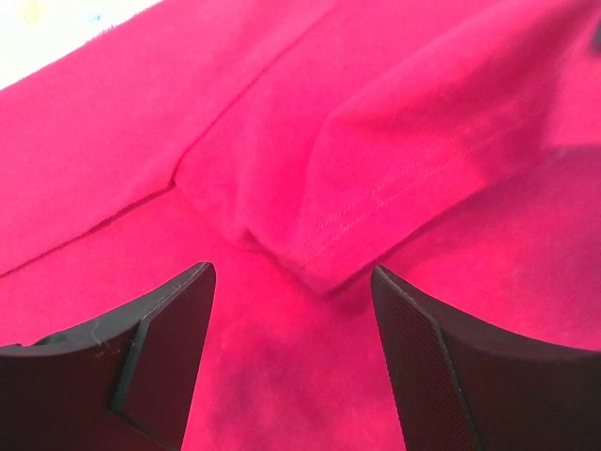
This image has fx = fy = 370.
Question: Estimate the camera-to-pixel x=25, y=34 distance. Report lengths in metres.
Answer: 0.23 metres

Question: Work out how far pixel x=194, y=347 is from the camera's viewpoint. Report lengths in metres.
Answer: 0.12 metres

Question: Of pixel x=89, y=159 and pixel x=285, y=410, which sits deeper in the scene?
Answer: pixel x=89, y=159

